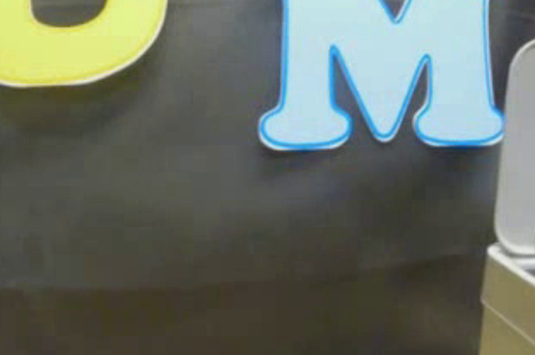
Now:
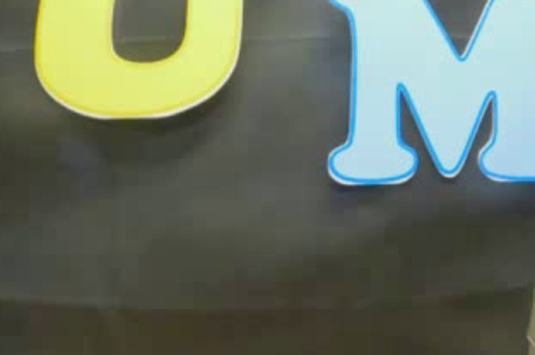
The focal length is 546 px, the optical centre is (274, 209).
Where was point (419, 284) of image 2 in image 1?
[356, 253]
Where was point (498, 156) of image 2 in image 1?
[433, 119]
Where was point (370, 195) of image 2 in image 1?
[302, 161]
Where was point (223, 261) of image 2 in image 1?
[151, 236]
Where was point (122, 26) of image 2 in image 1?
out of view
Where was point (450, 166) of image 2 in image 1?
[385, 129]
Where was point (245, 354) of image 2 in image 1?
[179, 333]
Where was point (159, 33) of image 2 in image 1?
out of view
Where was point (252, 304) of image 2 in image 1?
[183, 280]
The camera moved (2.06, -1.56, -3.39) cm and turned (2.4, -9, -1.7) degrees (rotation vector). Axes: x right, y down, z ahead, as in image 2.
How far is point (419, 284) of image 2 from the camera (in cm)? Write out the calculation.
Match in image 1: (356, 253)
Lens distortion: too large to triangulate
Depth ~ 74.3 cm
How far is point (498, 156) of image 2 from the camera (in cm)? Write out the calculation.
Match in image 1: (433, 119)
Lens distortion: too large to triangulate
Depth ~ 72.7 cm
